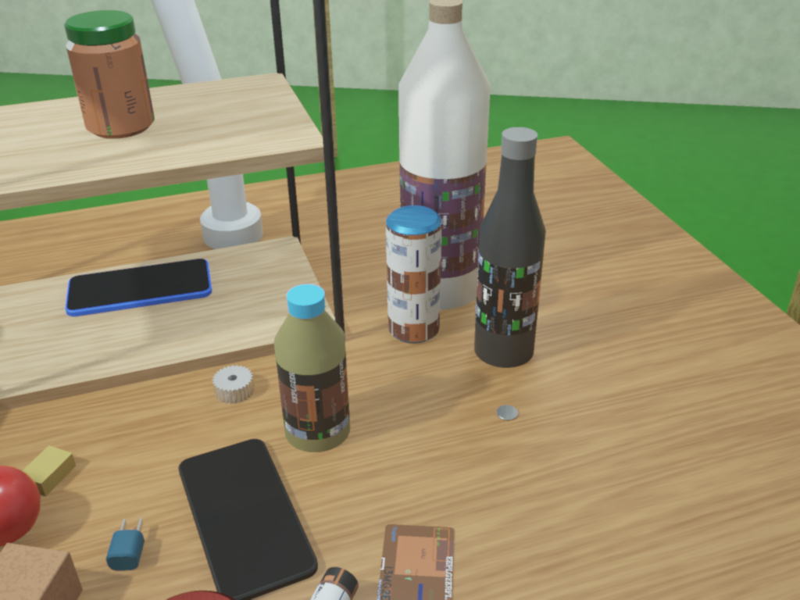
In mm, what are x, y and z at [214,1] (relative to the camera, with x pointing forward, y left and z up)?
(3626, 795, 1278)

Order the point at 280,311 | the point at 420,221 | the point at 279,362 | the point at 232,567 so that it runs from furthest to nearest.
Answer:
the point at 280,311 > the point at 420,221 > the point at 279,362 > the point at 232,567

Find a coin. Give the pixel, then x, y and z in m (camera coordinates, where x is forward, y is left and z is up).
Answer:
(507, 412), at (0.769, -0.098, -0.103)

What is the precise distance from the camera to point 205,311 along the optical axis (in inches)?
34.89

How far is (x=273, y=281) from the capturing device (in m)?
0.93

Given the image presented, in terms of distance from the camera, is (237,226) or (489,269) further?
(237,226)

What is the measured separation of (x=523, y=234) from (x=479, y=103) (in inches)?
5.46

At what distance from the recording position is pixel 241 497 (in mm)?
681

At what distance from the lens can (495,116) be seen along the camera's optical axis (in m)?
3.46

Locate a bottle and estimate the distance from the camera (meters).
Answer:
(510, 258), 0.755 meters

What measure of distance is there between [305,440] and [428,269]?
202 millimetres

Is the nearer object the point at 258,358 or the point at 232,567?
the point at 232,567

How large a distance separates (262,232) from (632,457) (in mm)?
526

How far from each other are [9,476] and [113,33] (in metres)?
0.37

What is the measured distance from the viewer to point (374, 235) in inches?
40.95

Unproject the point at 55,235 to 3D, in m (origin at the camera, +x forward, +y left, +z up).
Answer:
(1.049, 0.428, 0.080)

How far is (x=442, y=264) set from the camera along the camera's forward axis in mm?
876

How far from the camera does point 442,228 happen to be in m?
0.85

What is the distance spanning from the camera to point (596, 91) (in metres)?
3.59
